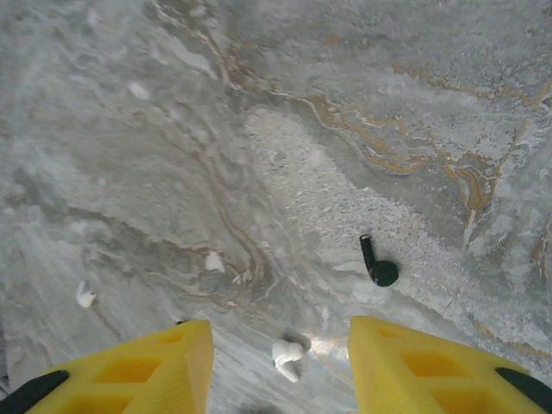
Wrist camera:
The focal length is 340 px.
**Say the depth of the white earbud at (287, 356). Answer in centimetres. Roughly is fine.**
Approximately 24 cm.

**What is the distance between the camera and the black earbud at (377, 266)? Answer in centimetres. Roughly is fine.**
Approximately 20 cm.

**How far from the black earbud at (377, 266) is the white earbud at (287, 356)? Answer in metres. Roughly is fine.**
Approximately 0.10 m.

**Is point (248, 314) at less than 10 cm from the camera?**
No.

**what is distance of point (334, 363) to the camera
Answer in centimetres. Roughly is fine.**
Approximately 23 cm.

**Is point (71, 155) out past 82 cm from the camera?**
No.

